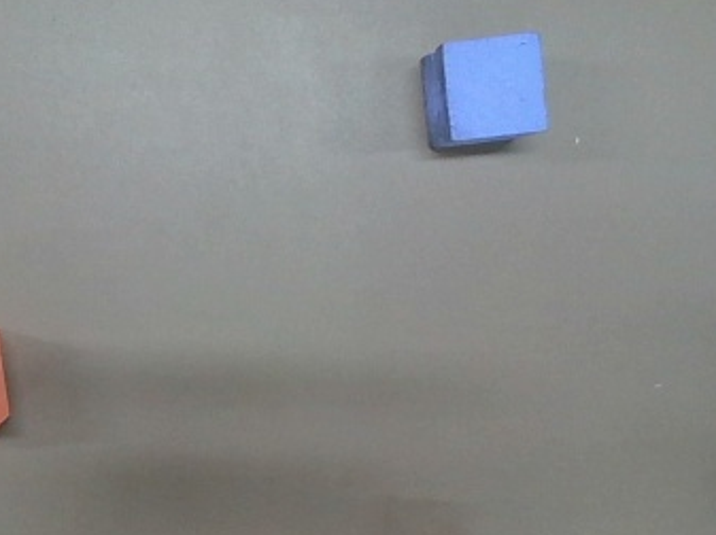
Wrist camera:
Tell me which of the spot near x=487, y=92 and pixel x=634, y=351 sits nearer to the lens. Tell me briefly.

The spot near x=487, y=92.

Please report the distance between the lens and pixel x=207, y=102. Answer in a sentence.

That's 53.6 cm.

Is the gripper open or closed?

Can't tell, gripper not visible

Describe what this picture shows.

A plain grey surface seen from above, with a blue block shape near the top right and part of an orange-red object at the left edge.

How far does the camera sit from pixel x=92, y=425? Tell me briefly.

54.3 cm, roughly.

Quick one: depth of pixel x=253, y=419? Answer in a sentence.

It's roughly 55.8 cm from the lens.

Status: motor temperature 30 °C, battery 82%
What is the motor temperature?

30 °C

